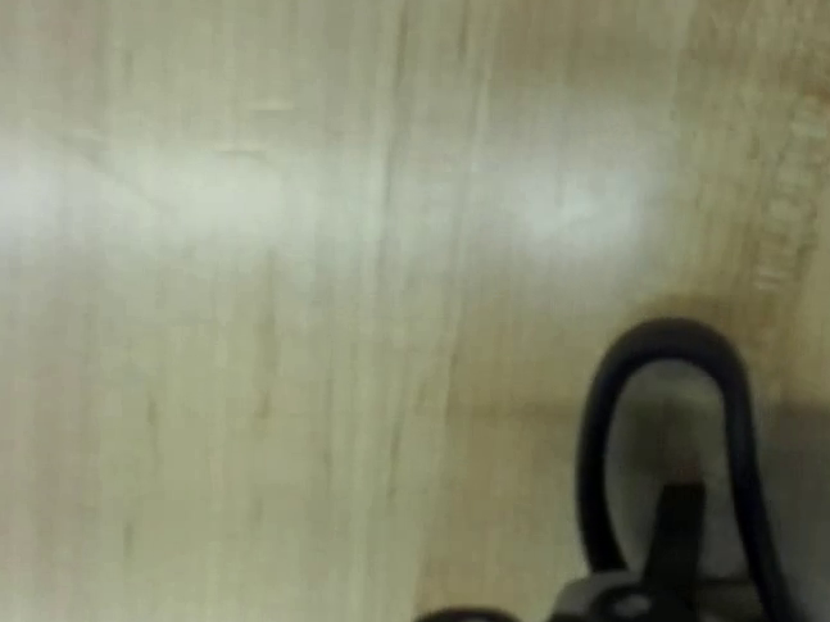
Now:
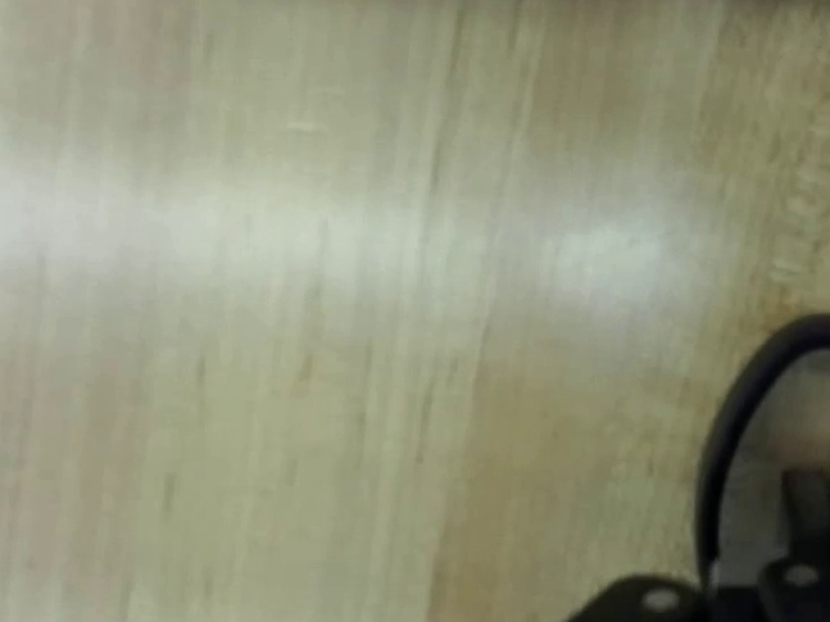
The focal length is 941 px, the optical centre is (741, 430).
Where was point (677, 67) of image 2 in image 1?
[643, 63]
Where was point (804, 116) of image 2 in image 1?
[784, 109]
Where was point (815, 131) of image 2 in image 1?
[795, 126]
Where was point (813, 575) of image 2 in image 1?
on the gripper
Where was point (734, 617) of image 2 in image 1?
on the gripper
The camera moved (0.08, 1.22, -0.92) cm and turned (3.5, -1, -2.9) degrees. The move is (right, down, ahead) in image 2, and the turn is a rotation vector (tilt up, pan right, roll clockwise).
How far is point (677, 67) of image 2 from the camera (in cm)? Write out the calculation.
Same point in image 1: (643, 63)
Lens distortion: small
Corrected for the turn = (643, 63) rotated by (-3.5, 1, 2.9) degrees = (678, 124)
Parallax in y = 124 - 67 = 57 px
Pixels from centre = 124 - 430 = -306 px
Depth = (focal length * move down - pixels from centre * move ahead) / parallax = (941 * 1.22 - (-306) * (-0.92)) / 57 = (1148.02 - 281.52) / 57 = 866.5 / 57 = 15.2 cm
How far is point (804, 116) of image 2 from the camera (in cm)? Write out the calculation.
Same point in image 1: (784, 109)
Lens distortion: small
Corrected for the turn = (784, 109) rotated by (-3.5, 1, 2.9) degrees = (814, 175)
Parallax in y = 175 - 116 = 59 px
Pixels from centre = 175 - 430 = -255 px
Depth = (focal length * move down - pixels from centre * move ahead) / parallax = (941 * 1.22 - (-255) * (-0.92)) / 59 = (1148.02 - 234.6) / 59 = 913.42 / 59 = 15.5 cm
